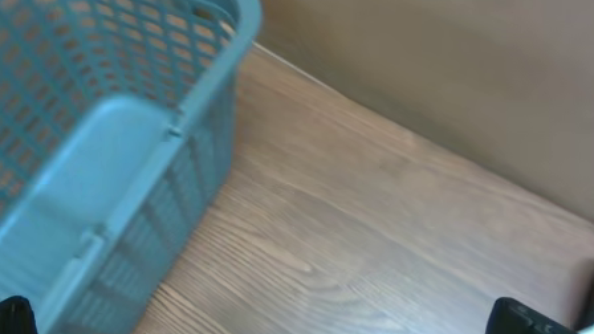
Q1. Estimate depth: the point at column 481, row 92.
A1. About 558 mm.

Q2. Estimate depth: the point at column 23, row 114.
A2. About 495 mm.

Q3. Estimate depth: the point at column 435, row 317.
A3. About 533 mm.

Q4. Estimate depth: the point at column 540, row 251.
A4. About 580 mm.

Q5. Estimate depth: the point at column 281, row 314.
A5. About 523 mm.

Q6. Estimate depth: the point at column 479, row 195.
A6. About 613 mm.

